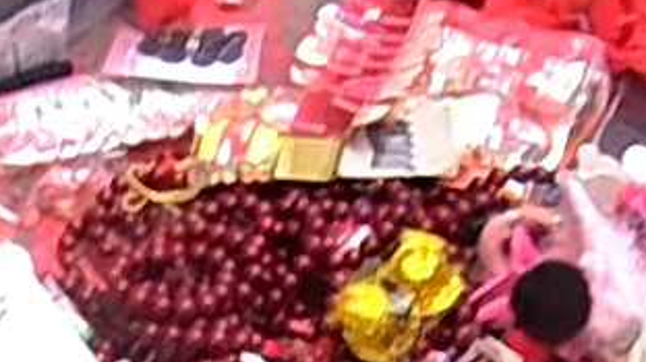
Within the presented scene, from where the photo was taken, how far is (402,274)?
77.8cm

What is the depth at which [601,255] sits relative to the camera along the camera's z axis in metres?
0.716

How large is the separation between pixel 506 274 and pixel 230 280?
0.185 metres

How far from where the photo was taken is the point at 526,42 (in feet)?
3.160

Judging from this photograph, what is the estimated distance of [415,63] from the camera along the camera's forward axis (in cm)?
93.3

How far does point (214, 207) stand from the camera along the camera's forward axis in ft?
2.834

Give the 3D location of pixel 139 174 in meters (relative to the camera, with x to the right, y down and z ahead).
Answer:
(-0.143, -0.005, 0.913)

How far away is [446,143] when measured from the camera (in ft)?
2.929

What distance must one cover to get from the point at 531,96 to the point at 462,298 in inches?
8.01

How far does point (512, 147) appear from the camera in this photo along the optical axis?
2.945ft

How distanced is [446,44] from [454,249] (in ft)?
0.660

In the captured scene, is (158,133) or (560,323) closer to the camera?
(560,323)

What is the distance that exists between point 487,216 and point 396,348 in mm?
118

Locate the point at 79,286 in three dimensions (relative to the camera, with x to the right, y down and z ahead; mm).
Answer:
(-175, 76, 845)

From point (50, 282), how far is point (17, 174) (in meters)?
0.096

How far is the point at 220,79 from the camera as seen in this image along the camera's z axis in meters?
0.964

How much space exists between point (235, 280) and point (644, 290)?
0.269m

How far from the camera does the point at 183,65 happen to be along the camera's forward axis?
973mm

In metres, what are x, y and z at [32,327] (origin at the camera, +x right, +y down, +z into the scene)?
(-0.180, 0.091, 0.727)

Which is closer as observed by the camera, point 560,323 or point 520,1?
point 560,323
